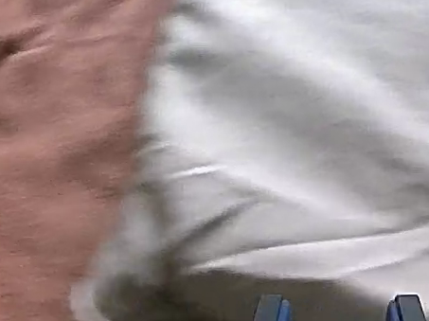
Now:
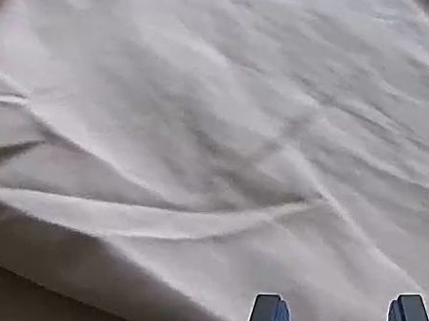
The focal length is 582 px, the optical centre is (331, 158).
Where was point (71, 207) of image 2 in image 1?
[297, 257]
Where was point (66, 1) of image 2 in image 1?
[211, 56]
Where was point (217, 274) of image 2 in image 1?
out of view
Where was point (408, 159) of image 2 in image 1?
out of view
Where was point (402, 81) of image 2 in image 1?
out of view
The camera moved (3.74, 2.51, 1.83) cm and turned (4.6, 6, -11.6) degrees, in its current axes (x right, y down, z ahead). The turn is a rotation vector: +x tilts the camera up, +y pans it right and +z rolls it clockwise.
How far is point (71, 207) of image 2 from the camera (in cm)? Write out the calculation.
Match in image 1: (297, 257)
Lens distortion: too large to triangulate
Depth by eye: about 14.6 cm
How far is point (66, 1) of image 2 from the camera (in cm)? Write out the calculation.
Match in image 1: (211, 56)
Lens distortion: too large to triangulate
Depth by eye: about 19.0 cm
